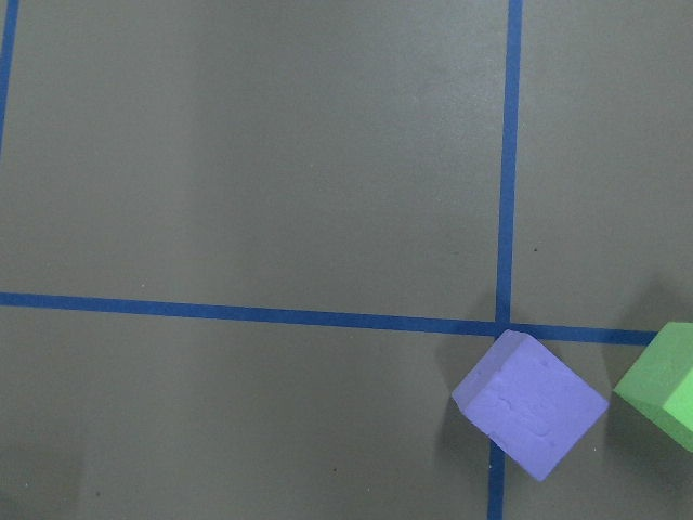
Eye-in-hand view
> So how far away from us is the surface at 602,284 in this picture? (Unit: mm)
346 mm
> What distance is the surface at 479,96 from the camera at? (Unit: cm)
36.5 cm
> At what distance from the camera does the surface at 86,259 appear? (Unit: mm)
378 mm
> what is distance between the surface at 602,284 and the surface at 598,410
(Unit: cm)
9.9 cm
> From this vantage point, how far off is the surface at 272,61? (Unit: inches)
15.0 in
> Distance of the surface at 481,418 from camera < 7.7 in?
no
